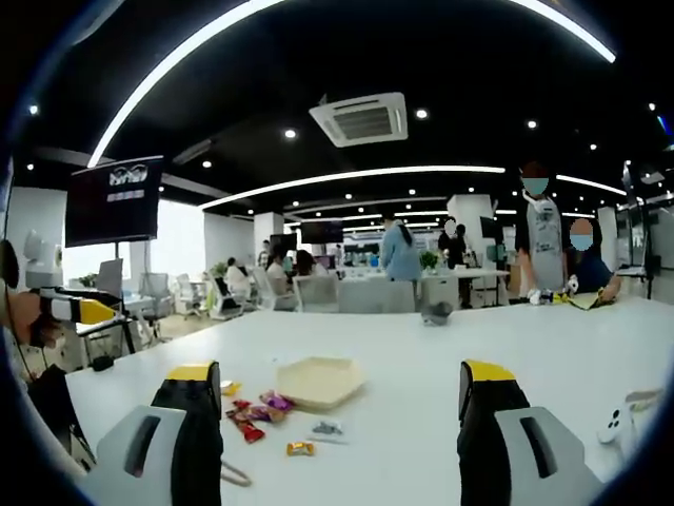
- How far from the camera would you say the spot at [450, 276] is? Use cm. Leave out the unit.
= 258.6
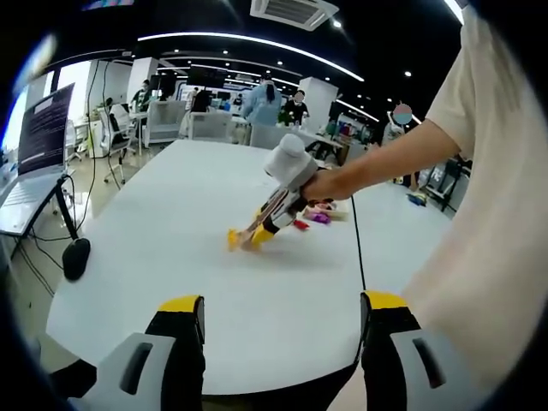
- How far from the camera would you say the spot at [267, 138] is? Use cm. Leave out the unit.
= 123.0
